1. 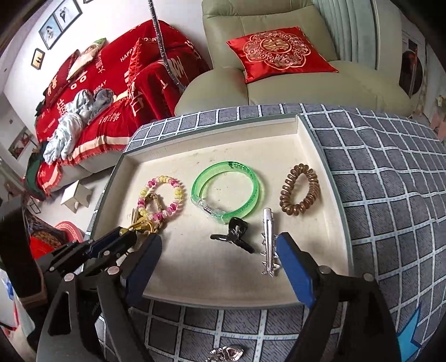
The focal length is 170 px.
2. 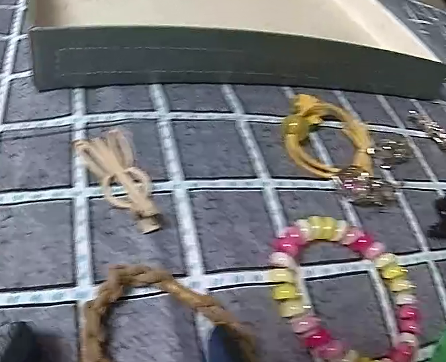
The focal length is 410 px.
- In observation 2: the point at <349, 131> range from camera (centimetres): 22
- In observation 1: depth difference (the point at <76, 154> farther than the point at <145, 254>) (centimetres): 81
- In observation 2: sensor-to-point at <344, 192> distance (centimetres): 19
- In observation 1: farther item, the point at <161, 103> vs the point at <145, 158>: point at <161, 103>
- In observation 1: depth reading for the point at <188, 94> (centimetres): 54
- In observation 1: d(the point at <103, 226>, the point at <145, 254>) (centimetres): 17
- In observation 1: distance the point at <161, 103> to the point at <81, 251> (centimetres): 70
